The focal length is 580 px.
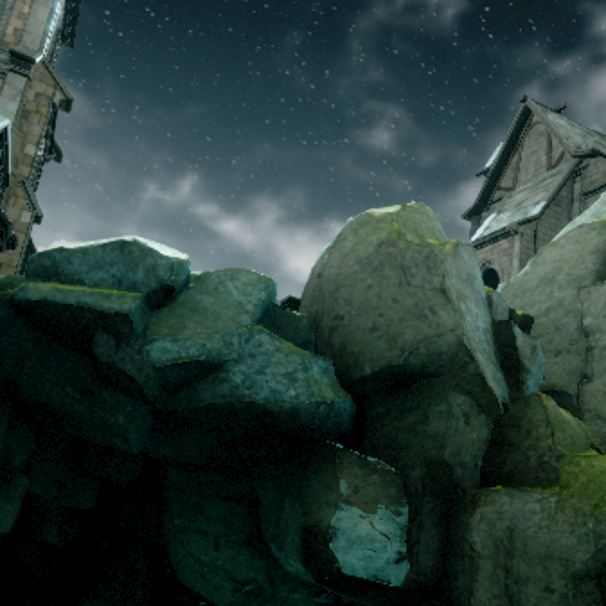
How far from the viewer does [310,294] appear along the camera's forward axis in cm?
1581

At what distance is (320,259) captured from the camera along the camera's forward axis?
16.4 metres

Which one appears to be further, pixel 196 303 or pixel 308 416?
pixel 196 303

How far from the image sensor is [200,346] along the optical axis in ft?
44.2

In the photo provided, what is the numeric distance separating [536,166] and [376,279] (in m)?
26.9

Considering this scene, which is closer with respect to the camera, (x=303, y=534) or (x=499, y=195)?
(x=303, y=534)

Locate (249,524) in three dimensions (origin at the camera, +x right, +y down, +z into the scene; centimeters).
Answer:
(-163, 653, 1634)

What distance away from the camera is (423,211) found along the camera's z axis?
55.9 feet

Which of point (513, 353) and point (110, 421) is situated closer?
point (110, 421)

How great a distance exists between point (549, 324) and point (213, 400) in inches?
443

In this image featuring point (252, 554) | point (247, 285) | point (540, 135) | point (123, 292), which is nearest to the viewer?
point (123, 292)

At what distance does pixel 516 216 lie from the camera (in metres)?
33.3

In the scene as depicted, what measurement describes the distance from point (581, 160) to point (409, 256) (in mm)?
23997

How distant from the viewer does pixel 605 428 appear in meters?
15.9

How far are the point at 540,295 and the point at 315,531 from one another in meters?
11.6

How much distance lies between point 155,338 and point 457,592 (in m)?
8.59

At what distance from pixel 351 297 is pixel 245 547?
26.2 ft

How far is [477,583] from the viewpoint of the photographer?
1185 centimetres

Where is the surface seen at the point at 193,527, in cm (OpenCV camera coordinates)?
(-341, 696, 1687)

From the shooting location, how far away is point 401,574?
12.4m

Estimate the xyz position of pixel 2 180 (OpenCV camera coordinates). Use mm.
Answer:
(-8209, -3331, 14940)

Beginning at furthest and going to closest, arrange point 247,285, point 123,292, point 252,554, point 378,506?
point 252,554, point 247,285, point 123,292, point 378,506

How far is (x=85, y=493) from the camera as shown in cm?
1680
